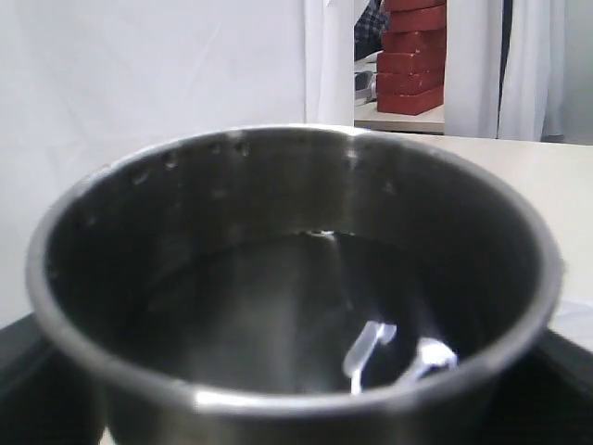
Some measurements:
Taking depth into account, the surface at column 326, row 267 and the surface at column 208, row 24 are 532 mm apart.
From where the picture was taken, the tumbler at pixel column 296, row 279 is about 137 mm away.
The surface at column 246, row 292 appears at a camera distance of 135 mm.
